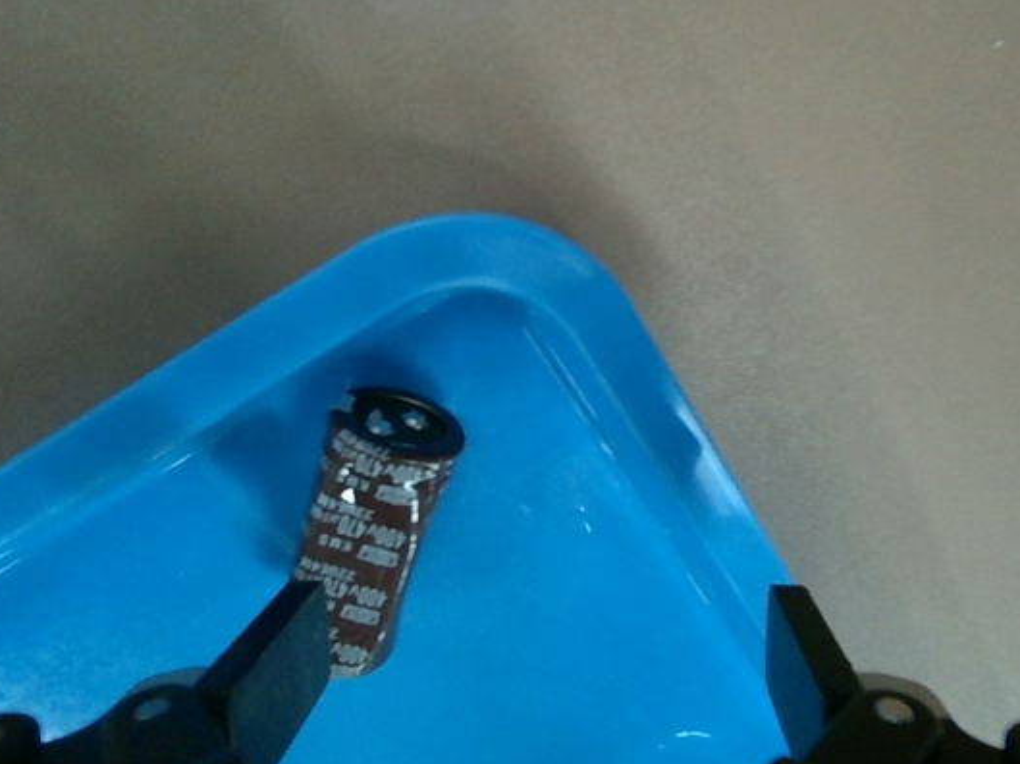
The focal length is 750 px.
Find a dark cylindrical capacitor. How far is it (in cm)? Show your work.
Location: (392, 446)
Edge pixels: (310, 513), (416, 550)
Span in pixels = sqrt((416 - 310)**2 + (550 - 513)**2) = 112 px
True span ~ 2.4 cm
Distance from the camera = focal length * true span / span in pixels = 750 * 2.4 / 112 = 16.1 cm
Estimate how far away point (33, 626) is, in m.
0.181
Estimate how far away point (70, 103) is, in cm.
14.3
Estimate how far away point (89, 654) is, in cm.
18.7
